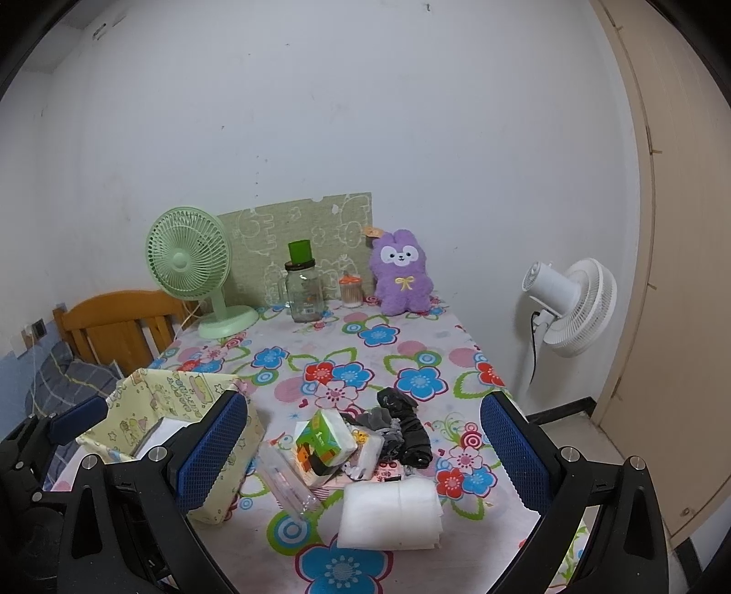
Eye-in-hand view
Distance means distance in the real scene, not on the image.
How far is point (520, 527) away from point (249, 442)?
approx. 306 millimeters

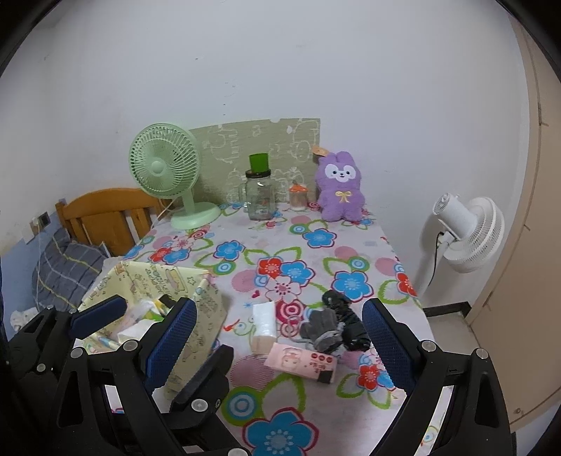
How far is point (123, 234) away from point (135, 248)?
approx. 454 millimeters

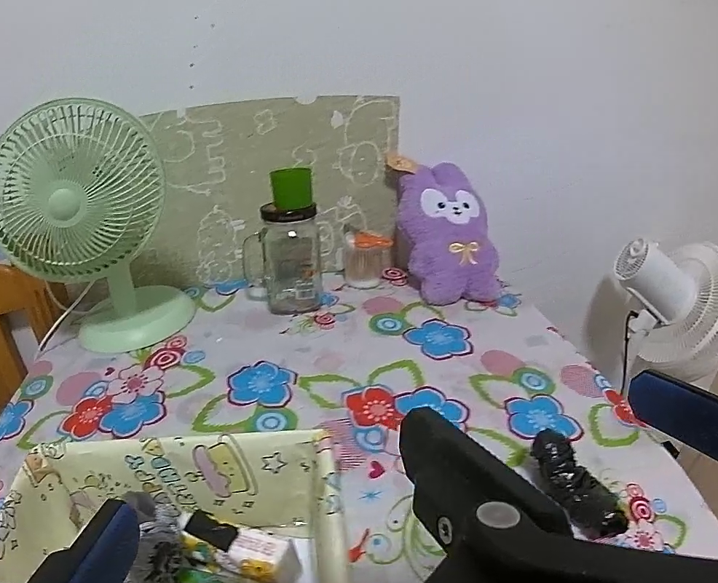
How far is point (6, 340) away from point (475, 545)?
approx. 840 millimeters

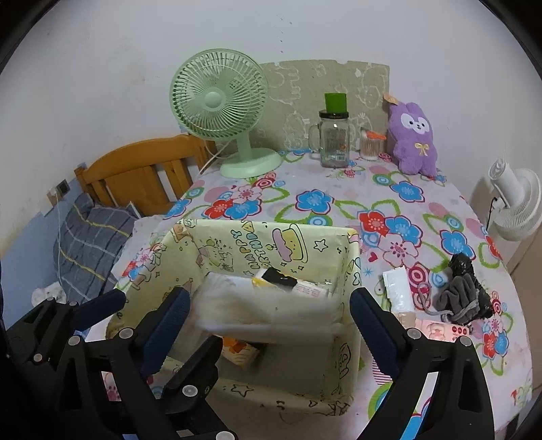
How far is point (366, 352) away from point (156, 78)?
approx. 872 millimeters

